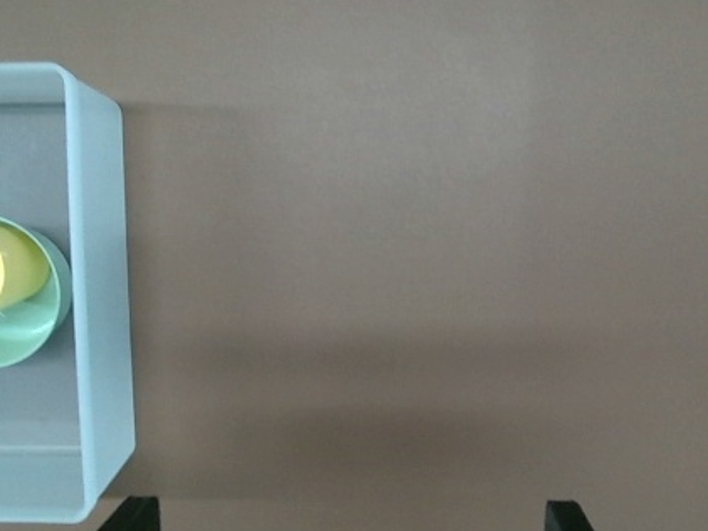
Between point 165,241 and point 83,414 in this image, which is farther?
point 165,241

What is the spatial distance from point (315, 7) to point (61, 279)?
30.1 centimetres

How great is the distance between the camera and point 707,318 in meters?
0.53

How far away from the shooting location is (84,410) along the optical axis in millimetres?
454

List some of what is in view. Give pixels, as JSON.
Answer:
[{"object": "clear bin", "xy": [98, 276]}]

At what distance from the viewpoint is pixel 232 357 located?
564 millimetres

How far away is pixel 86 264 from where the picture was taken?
1.479ft

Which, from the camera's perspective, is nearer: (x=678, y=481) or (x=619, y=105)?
(x=619, y=105)

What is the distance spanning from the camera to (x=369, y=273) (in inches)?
21.53

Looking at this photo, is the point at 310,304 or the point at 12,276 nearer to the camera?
the point at 12,276

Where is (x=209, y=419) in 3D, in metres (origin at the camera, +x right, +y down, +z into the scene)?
(-0.124, 0.133, 0.573)

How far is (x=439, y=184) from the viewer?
53.2cm

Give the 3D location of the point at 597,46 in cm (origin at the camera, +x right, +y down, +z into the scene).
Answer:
(19.5, -17.5, 50.7)

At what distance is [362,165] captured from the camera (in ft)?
1.75

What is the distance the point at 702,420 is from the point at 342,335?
320mm

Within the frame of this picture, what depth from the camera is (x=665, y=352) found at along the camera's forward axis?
53.7cm

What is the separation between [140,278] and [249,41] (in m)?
0.22

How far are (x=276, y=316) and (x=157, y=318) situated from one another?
102mm
